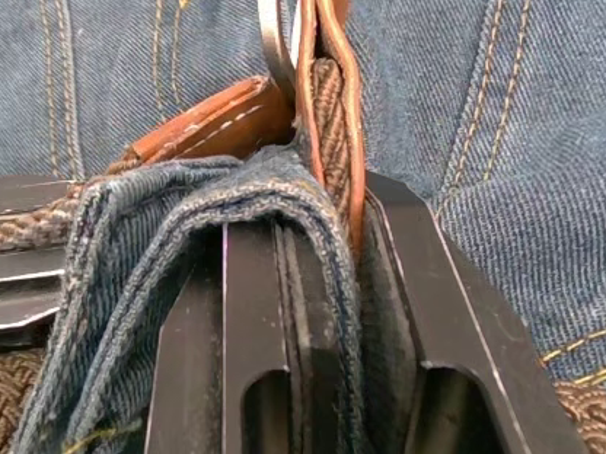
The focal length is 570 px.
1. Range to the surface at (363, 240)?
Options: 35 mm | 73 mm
73 mm
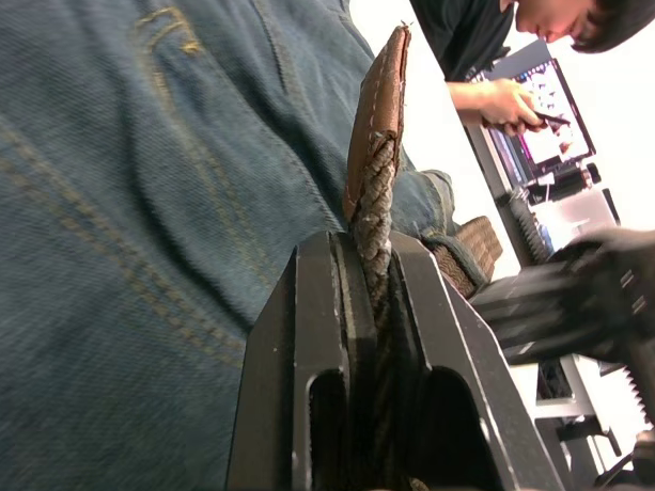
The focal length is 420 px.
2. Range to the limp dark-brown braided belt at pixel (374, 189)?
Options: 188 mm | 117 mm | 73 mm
73 mm
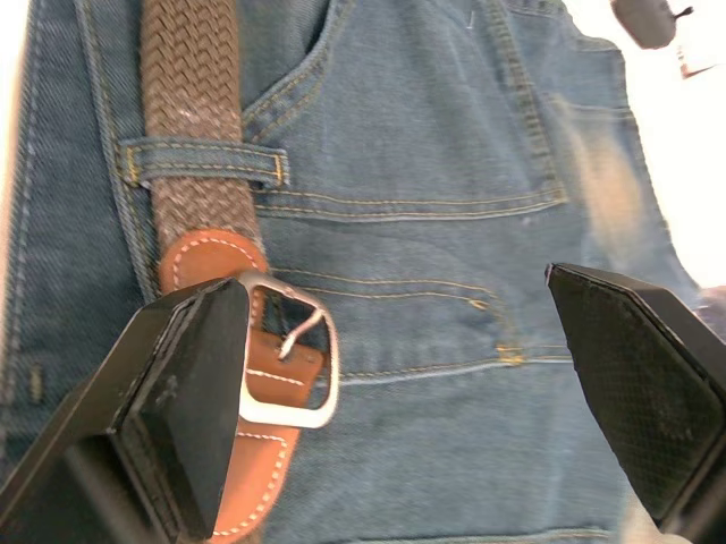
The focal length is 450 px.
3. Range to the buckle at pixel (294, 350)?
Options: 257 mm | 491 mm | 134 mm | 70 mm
134 mm
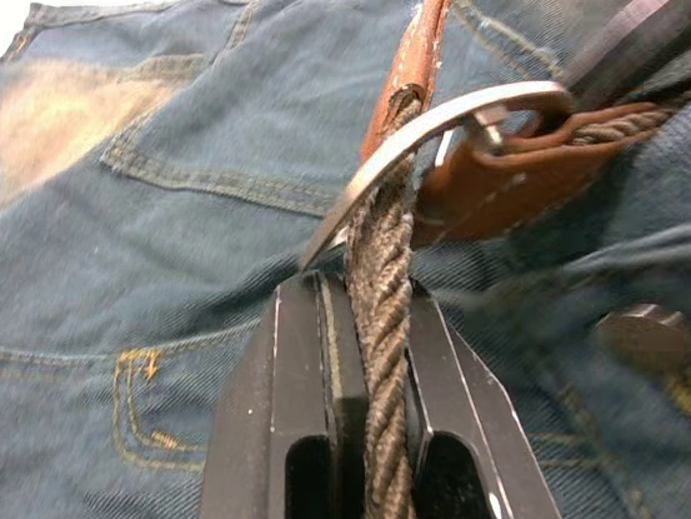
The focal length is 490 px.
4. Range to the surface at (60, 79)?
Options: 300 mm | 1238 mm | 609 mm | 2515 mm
300 mm
